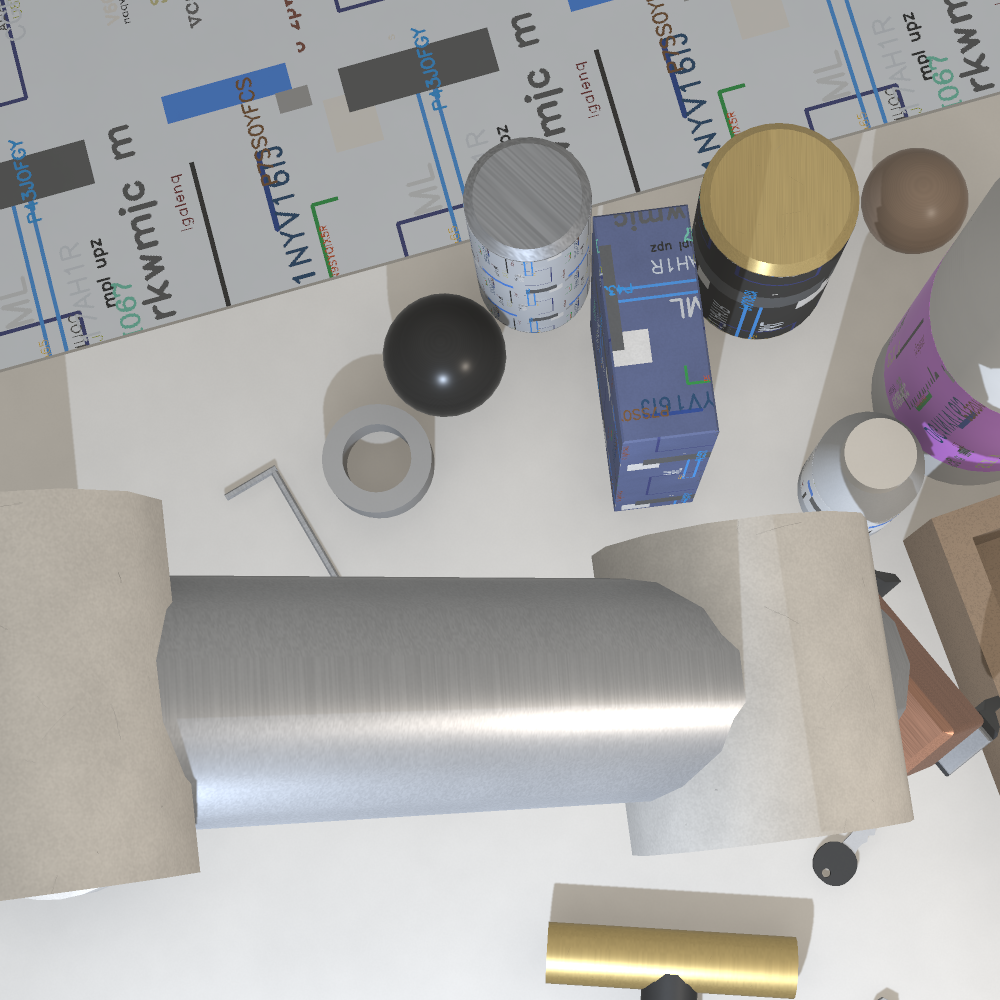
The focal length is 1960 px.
<question>Do you think the box seen at (651, 357) or the key seen at (840, 858) is closer to the camera?</question>
<answer>the box</answer>
<question>what is distance of point (967, 683) to the camera</question>
<answer>approximately 87.7 centimetres</answer>
<question>Give the depth of the hammer seen at (672, 961) relative to the camera.</question>
<answer>approximately 86.0 centimetres</answer>
